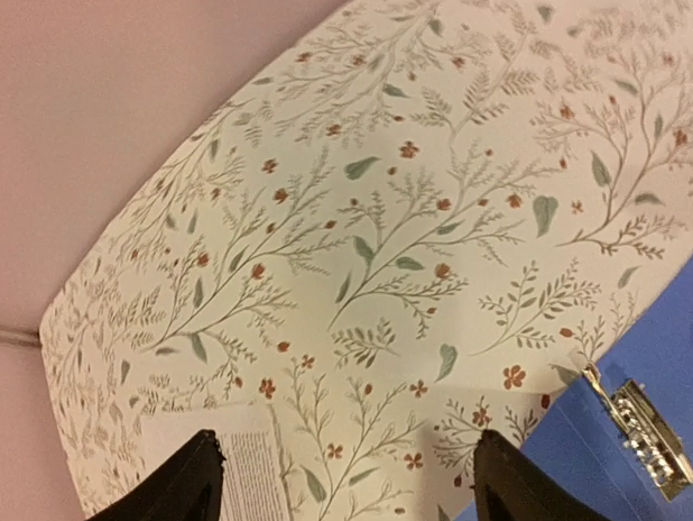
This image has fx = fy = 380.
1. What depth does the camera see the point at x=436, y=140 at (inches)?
Approximately 12.1 in.
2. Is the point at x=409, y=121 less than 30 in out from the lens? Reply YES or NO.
YES.
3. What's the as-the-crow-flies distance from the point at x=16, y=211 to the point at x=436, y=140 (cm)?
About 51.2 cm, straight-line.
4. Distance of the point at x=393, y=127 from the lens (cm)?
Looks like 32.8 cm.
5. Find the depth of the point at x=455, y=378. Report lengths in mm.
255 mm or so.
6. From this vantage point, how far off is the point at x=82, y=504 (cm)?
37.3 cm, roughly.
